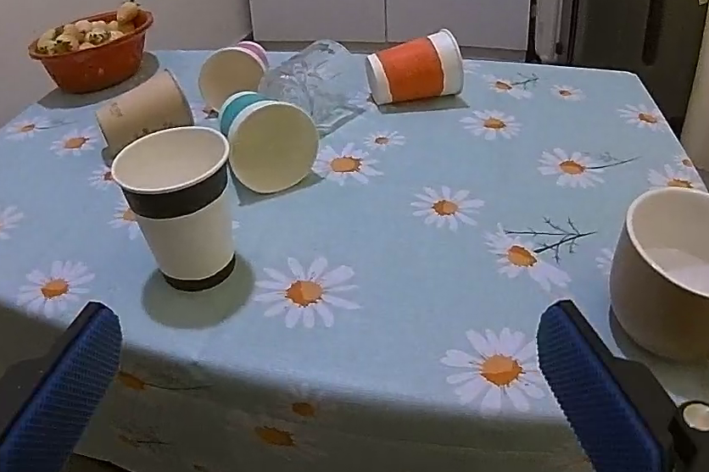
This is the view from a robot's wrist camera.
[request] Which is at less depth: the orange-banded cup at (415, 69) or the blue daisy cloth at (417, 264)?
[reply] The blue daisy cloth
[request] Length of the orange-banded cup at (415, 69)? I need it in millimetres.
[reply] Around 100 mm
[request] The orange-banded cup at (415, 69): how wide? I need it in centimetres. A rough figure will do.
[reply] Around 6 cm
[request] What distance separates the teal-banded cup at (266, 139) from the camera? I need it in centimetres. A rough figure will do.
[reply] Around 41 cm
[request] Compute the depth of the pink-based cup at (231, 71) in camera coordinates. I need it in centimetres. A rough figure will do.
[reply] Around 53 cm
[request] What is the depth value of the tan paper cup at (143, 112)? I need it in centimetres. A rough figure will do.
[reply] Around 48 cm
